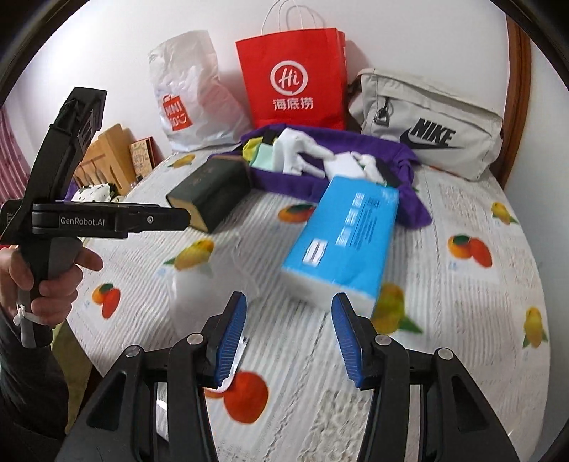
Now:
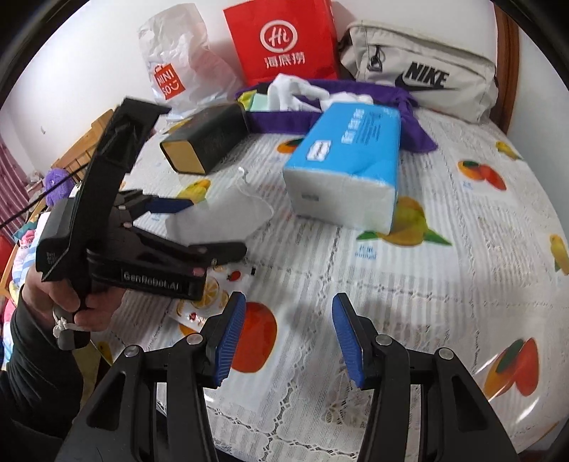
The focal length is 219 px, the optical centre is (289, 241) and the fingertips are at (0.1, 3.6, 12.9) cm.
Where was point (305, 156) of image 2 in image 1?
[301, 258]
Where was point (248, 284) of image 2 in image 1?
[246, 356]
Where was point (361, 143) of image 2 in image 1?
[354, 247]
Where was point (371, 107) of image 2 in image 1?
[372, 187]
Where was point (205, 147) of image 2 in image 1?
[208, 208]
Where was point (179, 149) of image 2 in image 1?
[184, 206]
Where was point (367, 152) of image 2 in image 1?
[358, 260]
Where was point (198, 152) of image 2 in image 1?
[202, 213]
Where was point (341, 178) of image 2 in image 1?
[330, 288]
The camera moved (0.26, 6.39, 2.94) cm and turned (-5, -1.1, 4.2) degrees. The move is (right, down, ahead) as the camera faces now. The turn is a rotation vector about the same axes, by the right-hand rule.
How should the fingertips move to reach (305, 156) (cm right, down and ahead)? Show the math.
Match in image 1: (301, 258)
Lens distortion: small
Without the rotation = (301, 258) rotated by (5, 1.1, -4.2) degrees = (306, 238)
Parallax in y = 238 − 156 = 82 px
Pixels from centre = 238 − 241 = -3 px
Depth = (focal length × move down − pixels from centre × move ahead) ÷ parallax = (219 × 6.39 − (-3) × 2.94) ÷ 82 = (1399.41 − (-8.82)) ÷ 82 = 1408.23 ÷ 82 = 17.2 cm
Right of the camera ≈ 1.3 cm
Down from the camera ≈ -7.1 cm
Offset = (right, down, depth) − fingertips = (1.3, -7.1, 17.2) − (0.1, 3.6, 12.9) = (1.2, -10.7, 4.3) cm
Between the fingers? no
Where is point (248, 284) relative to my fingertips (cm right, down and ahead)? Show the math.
Match in image 1: (246, 356)
Lens distortion: too large to triangulate
Depth ≈ 17.1 cm
Right of the camera = (x − centre x) × depth ÷ focal length = (248 − 289) × 17.1 ÷ 219 = -3.2 cm
Down from the camera = (y − centre y) × depth ÷ focal length = (284 − 241) × 17.1 ÷ 219 = 3.4 cm
Offset = (right, down, depth) − fingertips = (-3.2, 3.4, 17.1) − (0.1, 3.6, 12.9) = (-3.3, -0.2, 4.2) cm
Between the fingers? no
